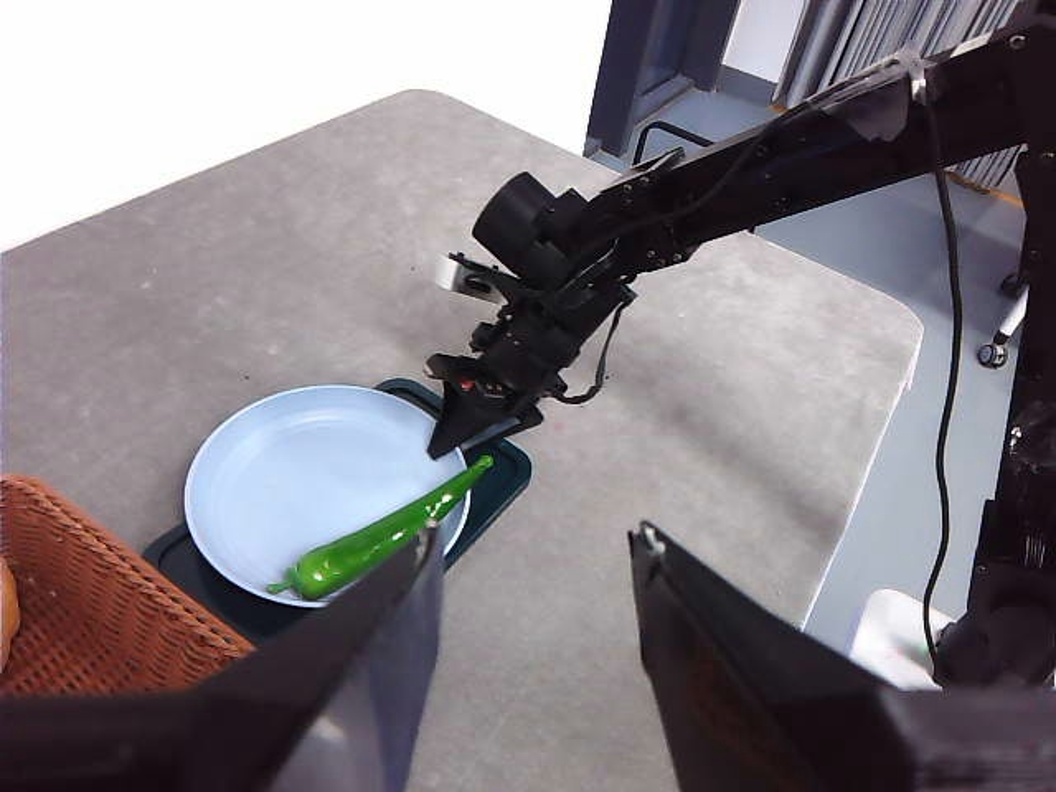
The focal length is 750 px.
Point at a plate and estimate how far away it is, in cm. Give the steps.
Position in the image: (306, 466)
Edge pixels: (216, 570), (395, 396)
Size in pixels = √((395 - 216)² + (570 - 396)²) = 250 px
Actual size ≈ 20.1 cm
Distance = focal length · actual size / size in pixels = 750 · 20.1 / 250 = 60.3 cm
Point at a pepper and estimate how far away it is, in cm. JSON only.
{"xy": [327, 568], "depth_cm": 51.8}
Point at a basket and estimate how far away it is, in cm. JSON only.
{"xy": [108, 627], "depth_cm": 46.1}
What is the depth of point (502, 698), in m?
0.488
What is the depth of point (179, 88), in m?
0.795
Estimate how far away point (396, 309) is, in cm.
75.3
